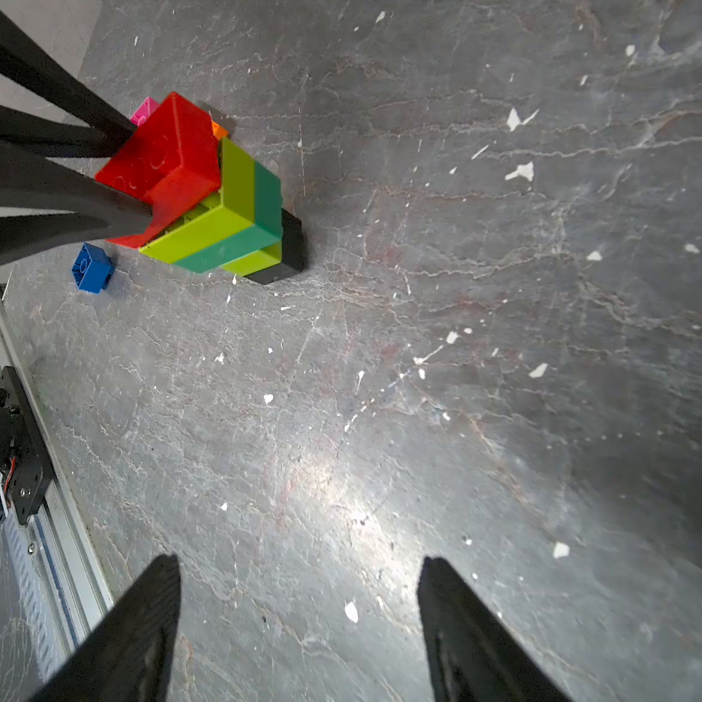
In the tool frame, the up-or-down offset from the tool line to the green block @ [231, 222] is 5.3 centimeters up.
Measured sideways from the fingers, the position of the blue brick @ [91, 267] is 20.4 centimeters to the left.
Relative to the jaws, the side-to-side position of the green block @ [231, 222] is 3.5 centimeters to the left.
The forward offset of the green block @ [231, 222] from the gripper's fingertips along the approach axis is 12.2 centimeters.
The approach depth from the fingertips to the blue brick @ [91, 267] is about 30.3 centimeters.
